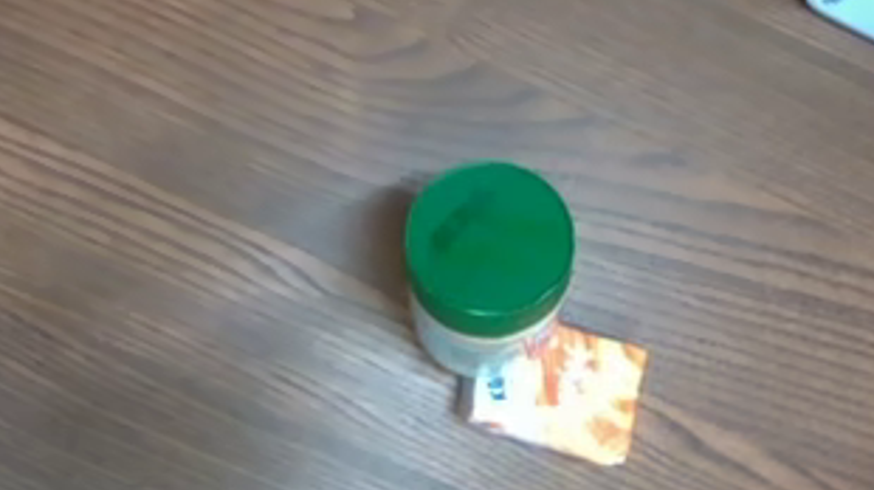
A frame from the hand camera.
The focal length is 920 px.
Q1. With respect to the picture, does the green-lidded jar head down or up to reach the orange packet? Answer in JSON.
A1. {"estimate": "down"}

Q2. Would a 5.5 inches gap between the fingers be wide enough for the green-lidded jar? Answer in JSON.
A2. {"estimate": true}

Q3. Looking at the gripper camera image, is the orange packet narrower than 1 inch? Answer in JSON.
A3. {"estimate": false}

